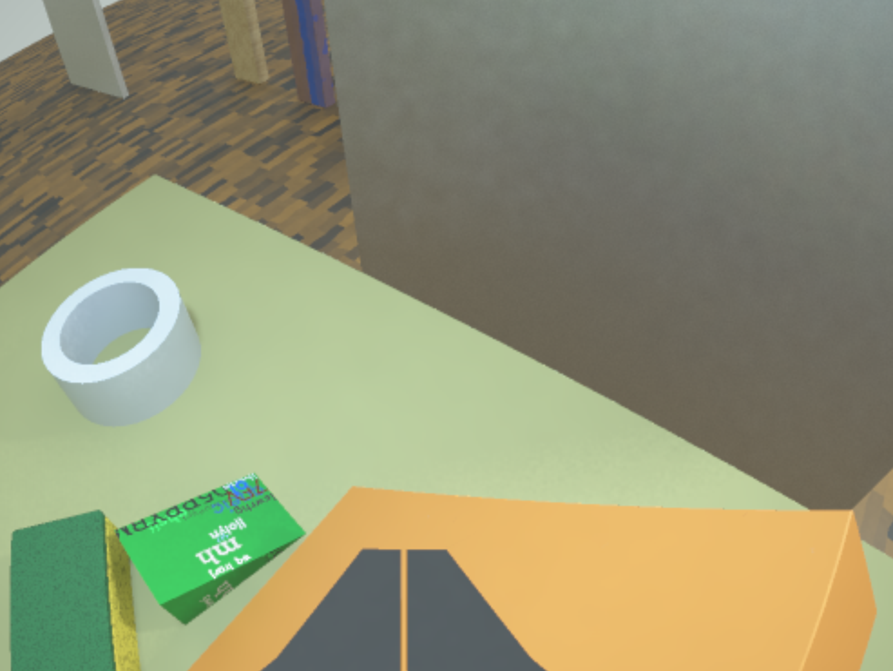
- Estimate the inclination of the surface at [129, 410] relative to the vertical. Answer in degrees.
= 0
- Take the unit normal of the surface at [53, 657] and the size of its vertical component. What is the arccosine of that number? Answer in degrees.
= 0
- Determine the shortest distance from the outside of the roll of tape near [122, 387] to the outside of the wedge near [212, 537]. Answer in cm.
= 8
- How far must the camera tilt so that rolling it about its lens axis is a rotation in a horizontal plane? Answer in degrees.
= 42
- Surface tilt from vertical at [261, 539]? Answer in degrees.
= 67
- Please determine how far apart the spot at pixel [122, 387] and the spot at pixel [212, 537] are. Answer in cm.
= 12
